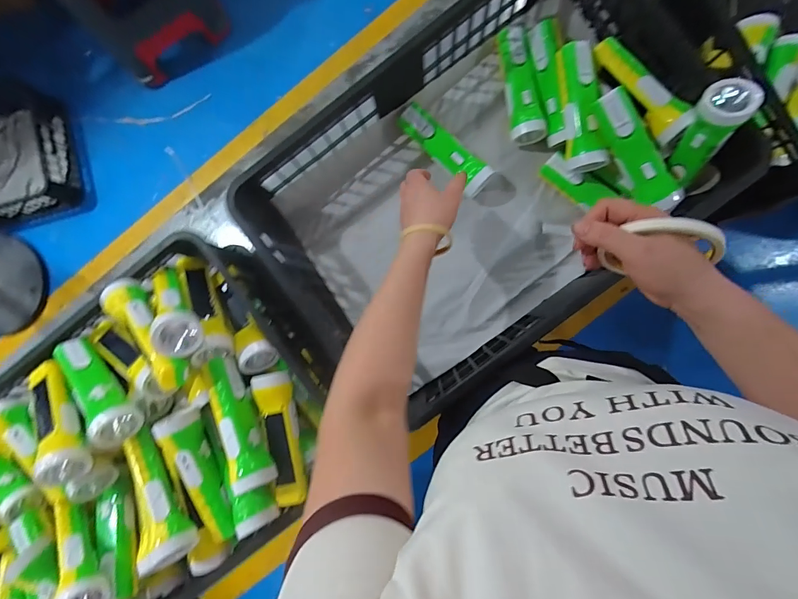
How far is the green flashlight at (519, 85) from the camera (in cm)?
59.2
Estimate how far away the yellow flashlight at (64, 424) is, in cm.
50.1
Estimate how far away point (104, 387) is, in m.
0.490
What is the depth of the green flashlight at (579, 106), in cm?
54.2
